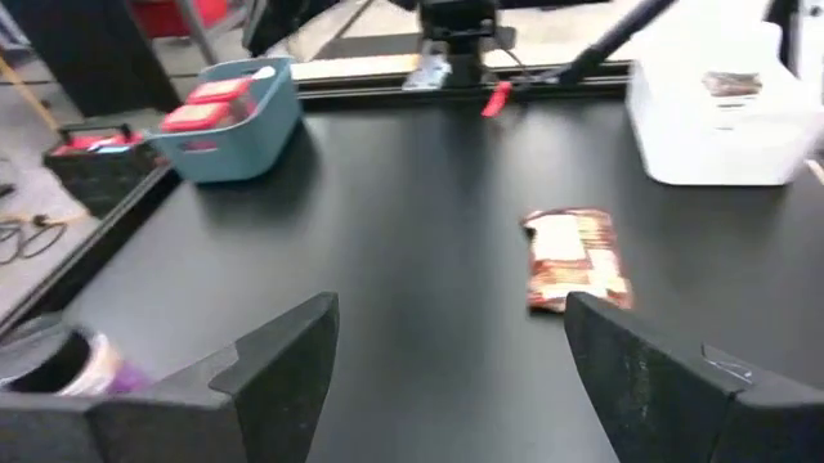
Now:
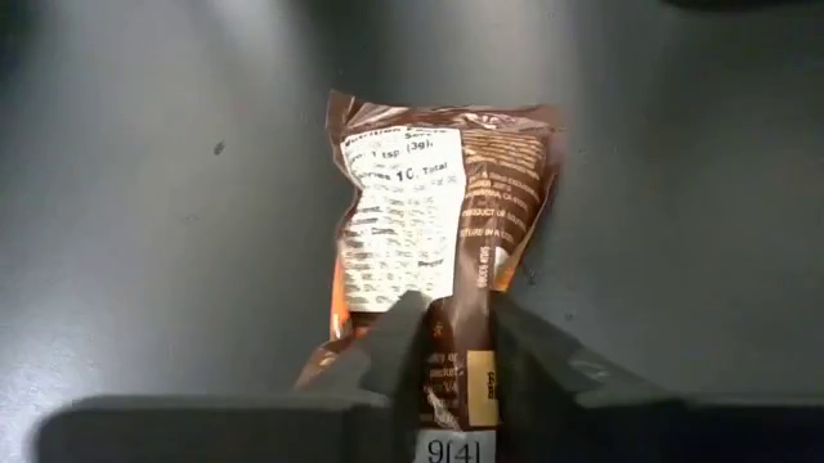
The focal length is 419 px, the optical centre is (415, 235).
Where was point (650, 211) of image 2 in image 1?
[634, 255]
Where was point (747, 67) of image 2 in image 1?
[666, 219]
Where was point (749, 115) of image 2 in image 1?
[666, 233]
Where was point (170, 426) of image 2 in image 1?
on the gripper
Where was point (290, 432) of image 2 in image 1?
on the gripper
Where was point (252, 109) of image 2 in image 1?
[492, 213]
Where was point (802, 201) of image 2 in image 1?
[679, 256]
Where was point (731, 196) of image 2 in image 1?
[659, 253]
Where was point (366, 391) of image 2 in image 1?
on the gripper
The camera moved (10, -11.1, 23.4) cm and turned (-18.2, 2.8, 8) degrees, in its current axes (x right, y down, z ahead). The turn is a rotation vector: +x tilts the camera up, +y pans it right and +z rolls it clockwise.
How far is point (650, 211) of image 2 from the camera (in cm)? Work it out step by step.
In image 1: (634, 255)
Lens distortion: small
Without the rotation = (634, 255) rotated by (18.2, -2.8, -8) degrees = (609, 90)
Disparity in y = 90 - 211 = -121 px
Pixels from centre = 90 - 235 = -145 px
Depth = (focal length · move down - pixels from centre · move ahead) / disparity = (419 · (-11.1) - (-145) · 23.4) / (-121) = (-4650.9 - (-3393)) / (-121) = -1257.9 / (-121) = 10.4 cm
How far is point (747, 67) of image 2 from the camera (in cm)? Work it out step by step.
In image 1: (666, 219)
Lens distortion: small
Without the rotation = (666, 219) rotated by (18.2, -2.8, -8) degrees = (643, 46)
Disparity in x = 643 - 747 = -104 px
Pixels from centre = 643 - 415 = 228 px
Depth = (focal length · move right - pixels from centre · move ahead) / disparity = (419 · 10 - 228 · 23.4) / (-104) = (4190 - 5335.2) / (-104) = -1145.2 / (-104) = 11.0 cm
